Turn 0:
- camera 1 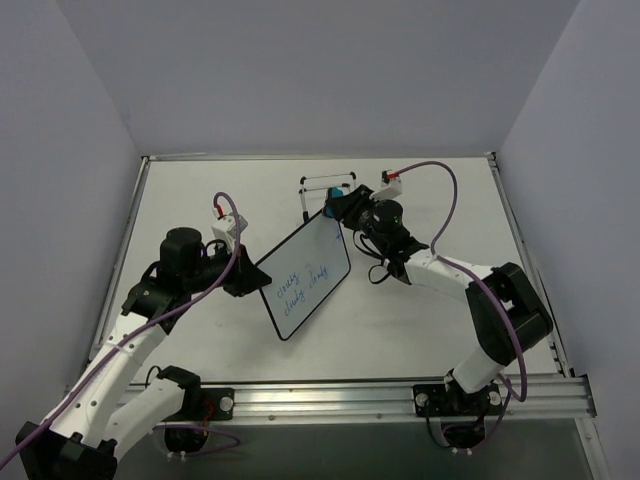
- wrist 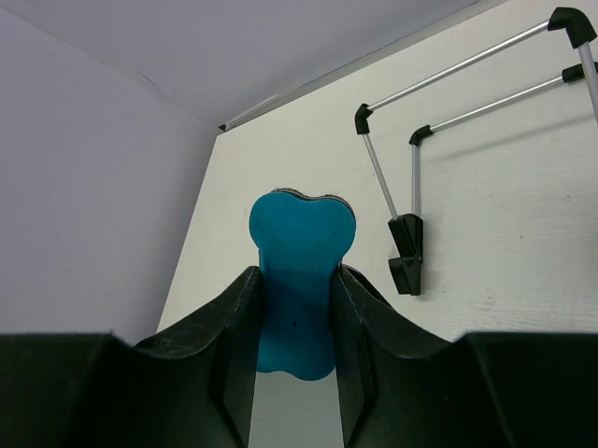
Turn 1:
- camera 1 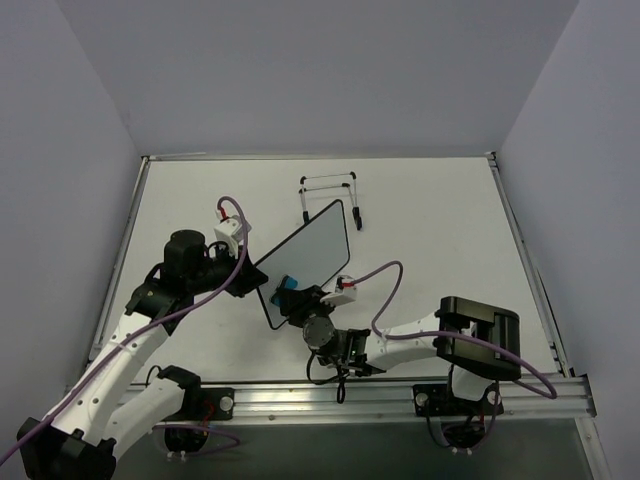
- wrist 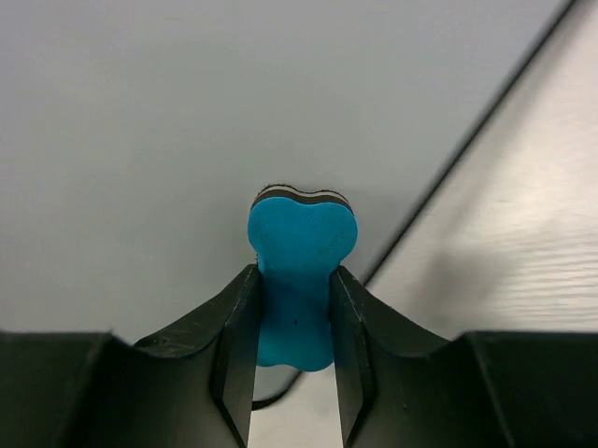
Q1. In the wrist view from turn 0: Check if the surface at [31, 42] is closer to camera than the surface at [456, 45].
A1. nope

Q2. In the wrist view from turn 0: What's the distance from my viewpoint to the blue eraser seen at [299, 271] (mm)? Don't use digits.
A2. one hundred thirty-eight millimetres

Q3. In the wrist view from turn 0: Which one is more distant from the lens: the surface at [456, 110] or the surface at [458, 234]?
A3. the surface at [456, 110]

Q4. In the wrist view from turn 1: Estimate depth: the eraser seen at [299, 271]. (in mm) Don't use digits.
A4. one hundred thirty-eight millimetres

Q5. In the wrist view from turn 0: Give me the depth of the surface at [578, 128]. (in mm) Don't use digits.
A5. two hundred sixty-five millimetres

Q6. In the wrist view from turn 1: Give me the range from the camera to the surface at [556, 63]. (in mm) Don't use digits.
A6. one hundred fifty millimetres

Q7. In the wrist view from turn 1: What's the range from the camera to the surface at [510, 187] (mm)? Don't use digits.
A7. one hundred fifty-three millimetres

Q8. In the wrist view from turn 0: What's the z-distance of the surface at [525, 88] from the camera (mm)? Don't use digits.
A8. three hundred seven millimetres

